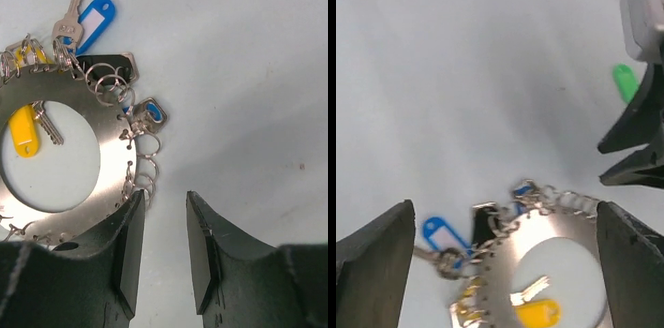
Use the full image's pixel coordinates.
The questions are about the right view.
Determine whether the bright green plastic tag at (624, 81) is located at a distance greater than 96 cm from the camera.
Answer:
No
What depth would a depth sensor at the camera report for point (651, 204)?
Answer:
Approx. 38.9 cm
depth from camera for the blue plastic tag at (443, 232)
Answer:
Approx. 34.4 cm
